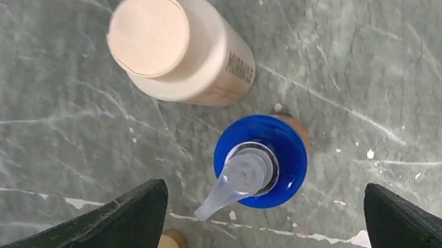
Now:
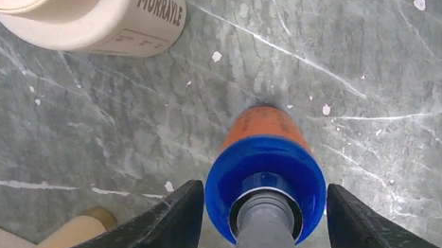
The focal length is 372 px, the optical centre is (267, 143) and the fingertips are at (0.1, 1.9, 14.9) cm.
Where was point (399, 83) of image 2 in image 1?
[436, 133]
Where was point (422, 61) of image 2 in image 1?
out of view
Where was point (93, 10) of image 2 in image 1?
[196, 74]
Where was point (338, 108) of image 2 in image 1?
[381, 153]
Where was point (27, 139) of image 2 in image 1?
[123, 170]
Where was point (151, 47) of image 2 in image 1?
[228, 99]
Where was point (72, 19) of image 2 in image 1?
[181, 80]
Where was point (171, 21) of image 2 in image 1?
[245, 79]
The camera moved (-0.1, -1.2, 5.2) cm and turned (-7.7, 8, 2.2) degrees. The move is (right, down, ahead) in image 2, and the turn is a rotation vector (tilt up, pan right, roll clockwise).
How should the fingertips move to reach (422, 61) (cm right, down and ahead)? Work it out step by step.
Same point in image 1: out of view, so can't triangulate
Estimated depth ≈ 28.8 cm
Right of the camera = (x − centre x) × depth / focal length = (422 − 267) × 28.8 / 372 = 12.0 cm
Down from the camera = (y − centre y) × depth / focal length = (61 − 143) × 28.8 / 372 = -6.3 cm
Offset = (right, down, depth) − fingertips = (12.0, -6.3, 28.8) − (0.1, 1.9, 14.9) = (11.9, -8.2, 13.9) cm
Is that point where the fingertips would close? no
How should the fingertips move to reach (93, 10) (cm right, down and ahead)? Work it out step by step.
Same point in image 1: (196, 74)
Lens distortion: small
Corrected for the turn = (196, 74) rotated by (7.7, -8, -2.2) degrees = (133, 21)
Shift in x = 133 − 93 = 40 px
Pixels from centre = 133 − 267 = -134 px
Depth = (focal length × move right − pixels from centre × move ahead) / shift = (372 × (-0.1) − (-134) × 5.2) / 40 = (-37.2 − (-696.8)) / 40 = 659.6 / 40 = 16.5 cm
Right of the camera = (x − centre x) × depth / focal length = (93 − 267) × 16.5 / 372 = -7.7 cm
Down from the camera = (y − centre y) × depth / focal length = (10 − 143) × 16.5 / 372 = -5.9 cm
Offset = (right, down, depth) − fingertips = (-7.7, -5.9, 16.5) − (0.1, 1.9, 14.9) = (-7.8, -7.8, 1.6) cm
Is that point where the fingertips would close? no
